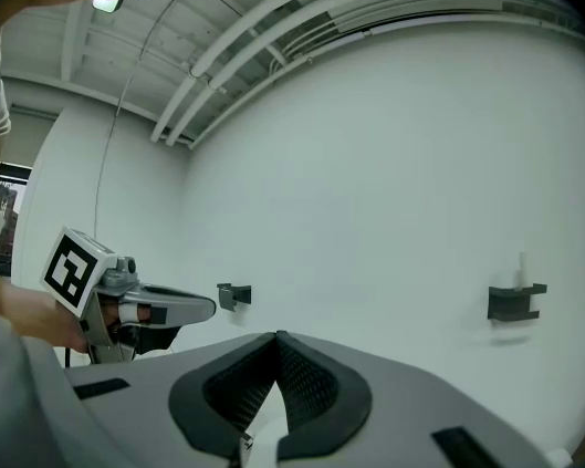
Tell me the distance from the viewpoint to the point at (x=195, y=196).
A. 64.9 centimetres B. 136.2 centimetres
B.
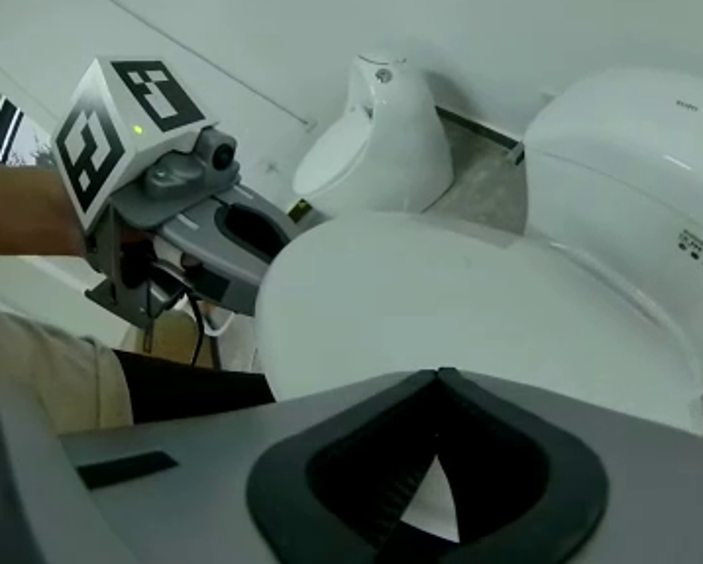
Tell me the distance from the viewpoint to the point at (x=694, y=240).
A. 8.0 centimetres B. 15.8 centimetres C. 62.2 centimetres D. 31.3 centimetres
B.
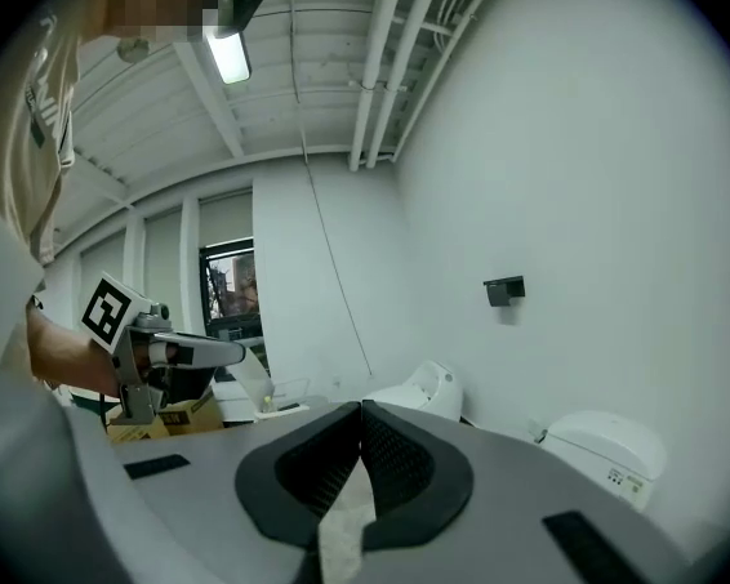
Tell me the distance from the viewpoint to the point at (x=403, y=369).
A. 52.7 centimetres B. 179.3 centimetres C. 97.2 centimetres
B.
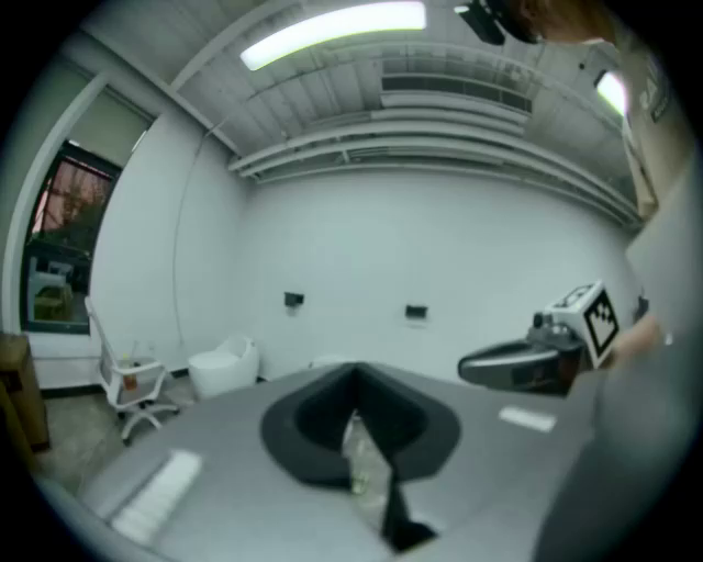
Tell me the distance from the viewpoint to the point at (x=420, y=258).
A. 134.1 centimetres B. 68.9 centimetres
A.
